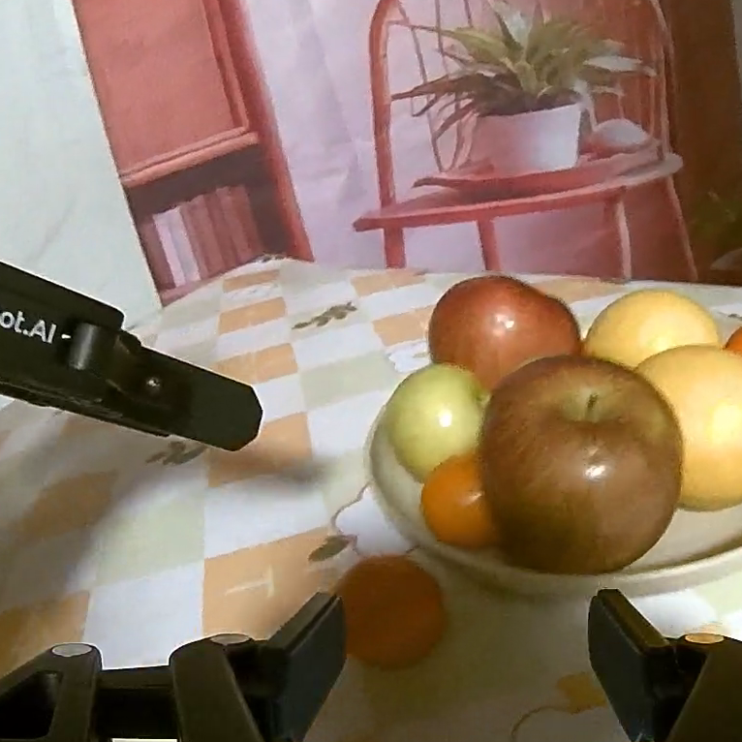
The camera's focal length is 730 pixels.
The gripper's maximum opening is 0.11 meters. Is the dark red apple seen at (576,443) narrow enough to go between the fingers? Yes or no?
yes
How do I get the green apple seen at (437,408) to the location of the dark red apple seen at (576,443)? Answer in camera directions: left/right, up/down, forward/back. Report lengths in m. Positive means left and up and forward.
[-0.041, -0.013, -0.084]
